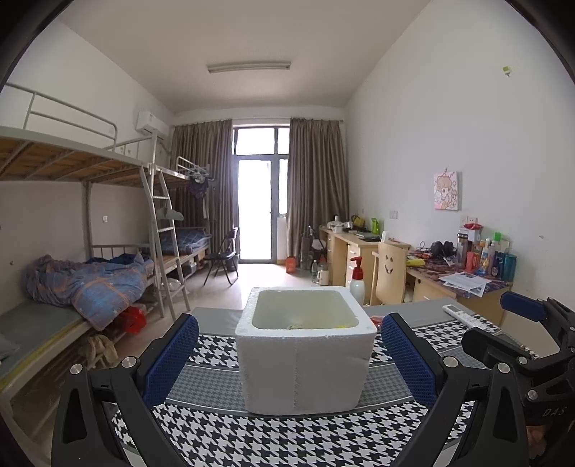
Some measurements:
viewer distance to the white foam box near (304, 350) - 24.9cm.
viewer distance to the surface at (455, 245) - 134.4cm.
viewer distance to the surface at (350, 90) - 298.7cm.
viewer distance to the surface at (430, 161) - 155.8cm.
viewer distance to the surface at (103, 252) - 190.2cm.
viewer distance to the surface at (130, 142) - 159.7cm.
